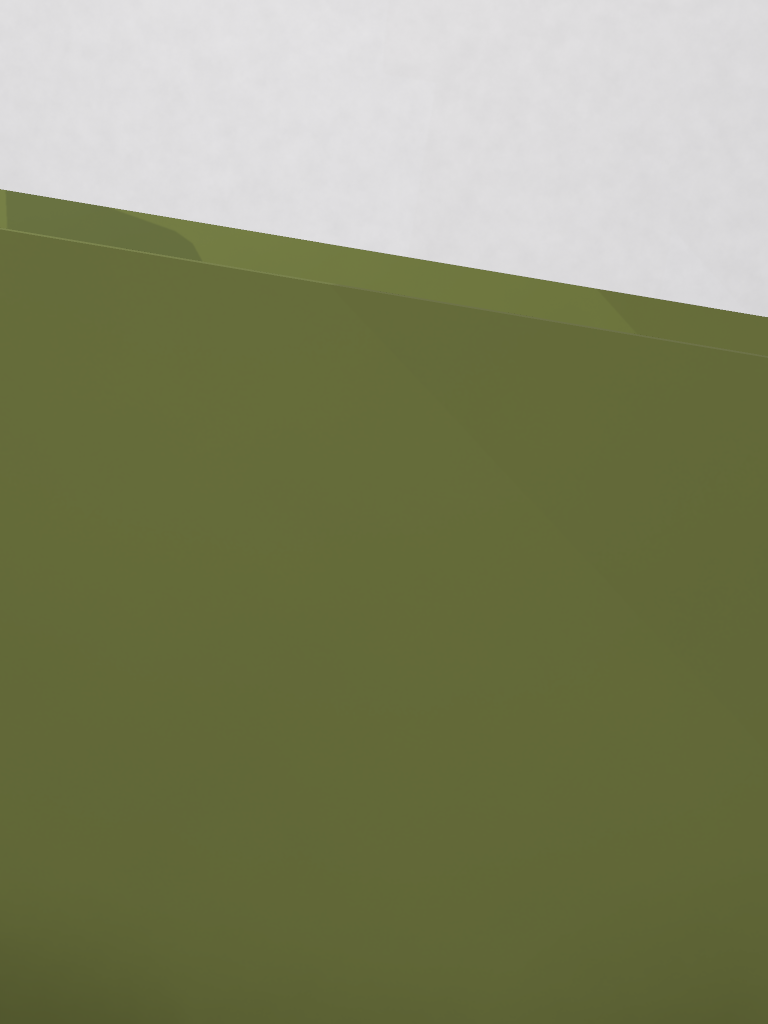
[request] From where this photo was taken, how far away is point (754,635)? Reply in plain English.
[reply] Point (754,635) sits about 24.2 cm away.
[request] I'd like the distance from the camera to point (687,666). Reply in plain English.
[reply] It's roughly 24.4 cm from the lens.
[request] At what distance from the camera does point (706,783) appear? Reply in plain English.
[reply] Looks like 24.9 cm.
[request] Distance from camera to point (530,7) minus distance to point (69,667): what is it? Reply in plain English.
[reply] Just about 286.2 cm.
